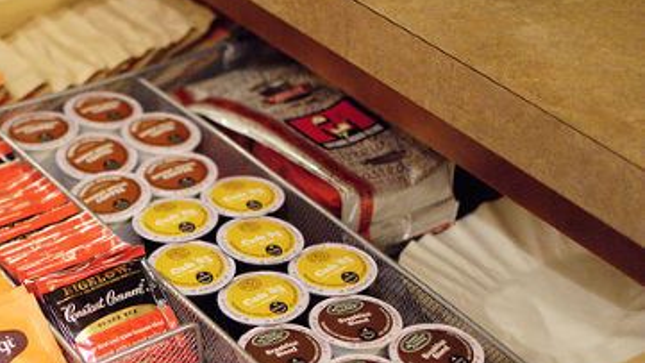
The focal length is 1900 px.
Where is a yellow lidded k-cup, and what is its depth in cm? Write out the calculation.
Pixel: (333, 269)
Opposite edges: (288, 267), (376, 270)
Size in pixels = √((376 - 288)² + (270 - 267)²) = 88 px
Real size ≈ 5.0 cm
Distance from the camera = focal length · real size / size in pixels = 1900 · 5.0 / 88 = 108.0 cm
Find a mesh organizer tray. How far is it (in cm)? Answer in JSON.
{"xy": [297, 211], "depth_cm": 113.9}
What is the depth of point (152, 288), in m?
1.06
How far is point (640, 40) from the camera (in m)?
1.01
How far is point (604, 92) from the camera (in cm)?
97.2
